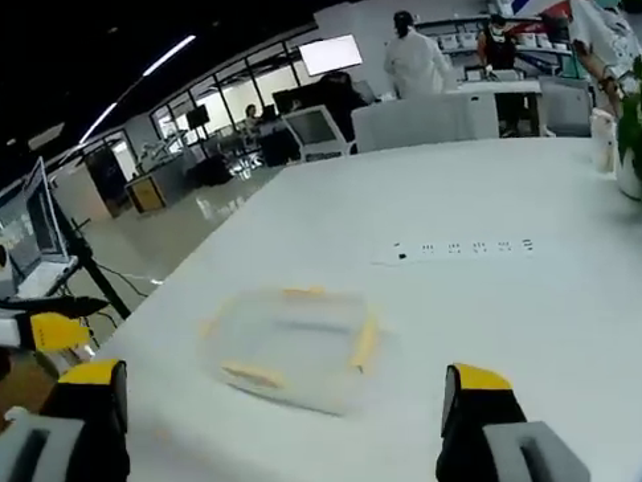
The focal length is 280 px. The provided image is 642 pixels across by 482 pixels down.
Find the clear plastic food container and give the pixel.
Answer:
[291, 342]

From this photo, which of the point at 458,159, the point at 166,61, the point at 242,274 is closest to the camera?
the point at 242,274

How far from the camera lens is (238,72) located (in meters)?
4.995

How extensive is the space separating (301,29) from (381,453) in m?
6.096

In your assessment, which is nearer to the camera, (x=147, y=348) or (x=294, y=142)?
(x=147, y=348)

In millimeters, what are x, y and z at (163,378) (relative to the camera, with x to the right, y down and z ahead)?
(-214, 198, 312)

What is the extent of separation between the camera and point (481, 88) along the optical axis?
6.882ft

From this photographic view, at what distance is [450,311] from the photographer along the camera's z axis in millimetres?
301

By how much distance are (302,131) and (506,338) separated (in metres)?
2.051

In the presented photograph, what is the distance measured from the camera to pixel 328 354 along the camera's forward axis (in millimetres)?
302

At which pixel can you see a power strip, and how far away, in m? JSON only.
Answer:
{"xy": [458, 248], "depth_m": 0.390}

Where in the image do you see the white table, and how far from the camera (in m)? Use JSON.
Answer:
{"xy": [479, 317], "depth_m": 0.278}

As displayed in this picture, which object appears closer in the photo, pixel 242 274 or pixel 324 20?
pixel 242 274

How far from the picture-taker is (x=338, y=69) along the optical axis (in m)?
2.495

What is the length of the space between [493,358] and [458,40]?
16.699 ft

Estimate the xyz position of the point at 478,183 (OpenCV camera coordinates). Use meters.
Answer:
(0.353, -0.122, 0.539)

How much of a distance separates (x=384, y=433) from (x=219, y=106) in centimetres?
640.6

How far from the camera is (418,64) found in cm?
173.4

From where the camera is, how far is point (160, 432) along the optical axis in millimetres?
234

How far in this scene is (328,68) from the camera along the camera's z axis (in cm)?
246.4
